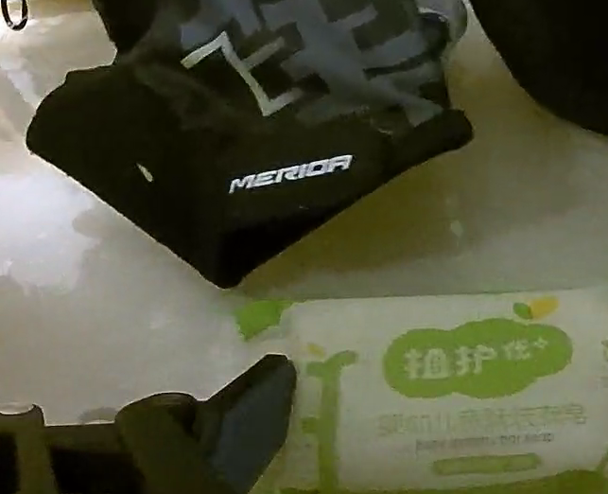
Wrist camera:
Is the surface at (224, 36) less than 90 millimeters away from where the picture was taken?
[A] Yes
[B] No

[B]

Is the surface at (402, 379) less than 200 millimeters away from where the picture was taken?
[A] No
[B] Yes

[B]

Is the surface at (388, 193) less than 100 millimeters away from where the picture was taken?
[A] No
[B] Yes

[A]

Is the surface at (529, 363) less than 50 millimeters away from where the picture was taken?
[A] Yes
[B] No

[B]

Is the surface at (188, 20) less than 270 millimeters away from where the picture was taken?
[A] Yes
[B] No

[A]

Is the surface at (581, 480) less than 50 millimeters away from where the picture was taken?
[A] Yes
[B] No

[B]

